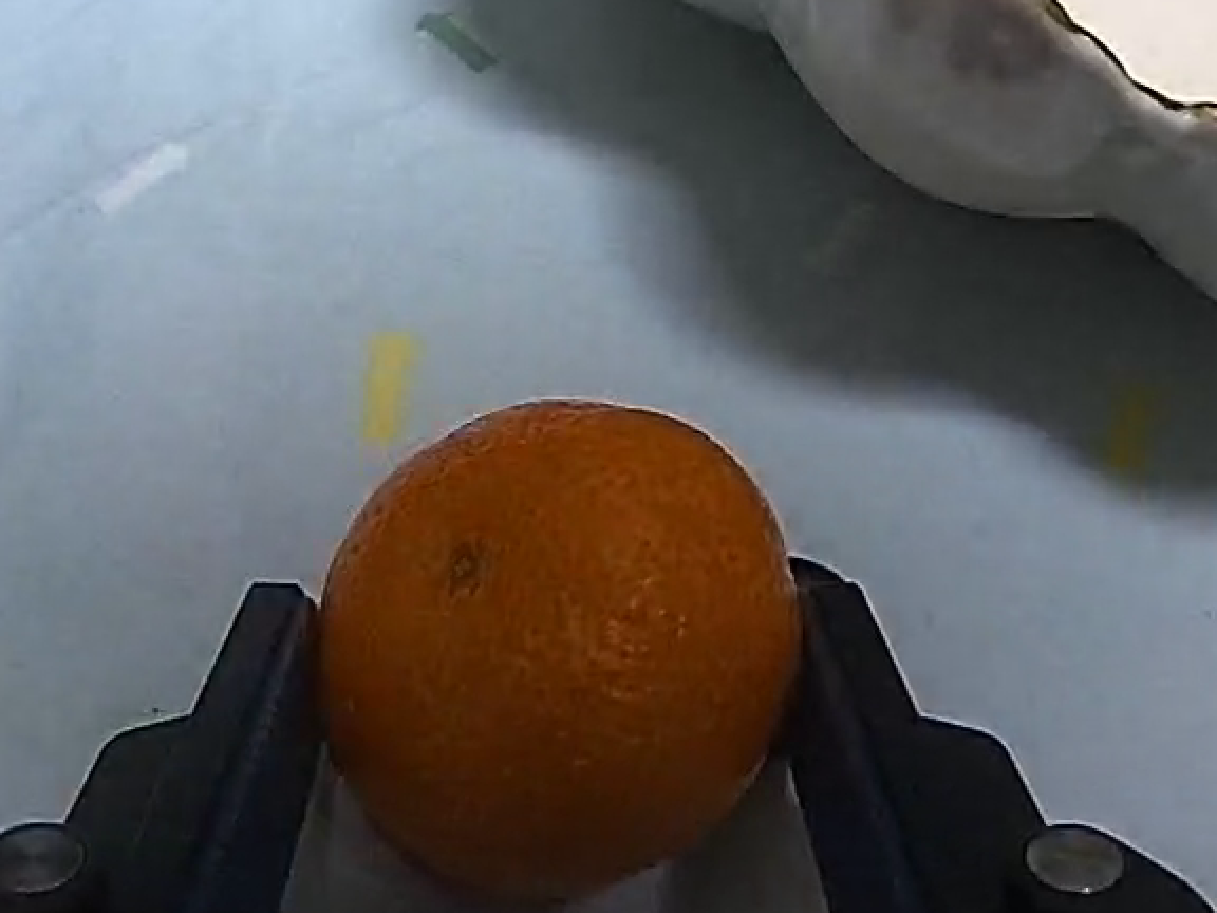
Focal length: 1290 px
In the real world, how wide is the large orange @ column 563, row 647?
Approx. 44 millimetres
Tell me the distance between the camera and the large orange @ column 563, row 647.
Approx. 100 millimetres
